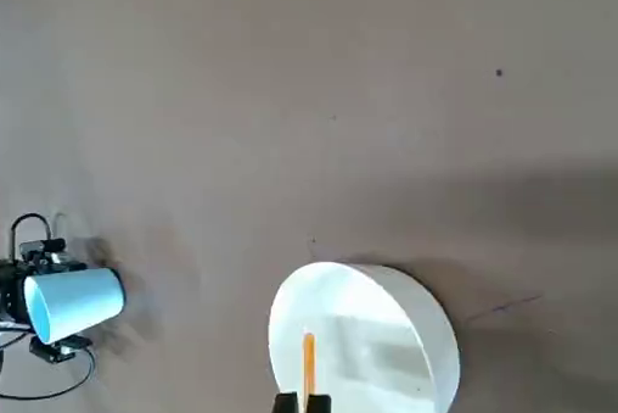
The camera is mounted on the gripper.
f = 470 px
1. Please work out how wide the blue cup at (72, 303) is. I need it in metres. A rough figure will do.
That'd be about 0.06 m.
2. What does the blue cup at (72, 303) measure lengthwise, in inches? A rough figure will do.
Roughly 4 in.
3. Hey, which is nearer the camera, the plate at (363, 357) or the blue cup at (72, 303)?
I'd say the plate.
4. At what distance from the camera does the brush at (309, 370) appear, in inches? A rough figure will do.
It's roughly 8 in from the lens.
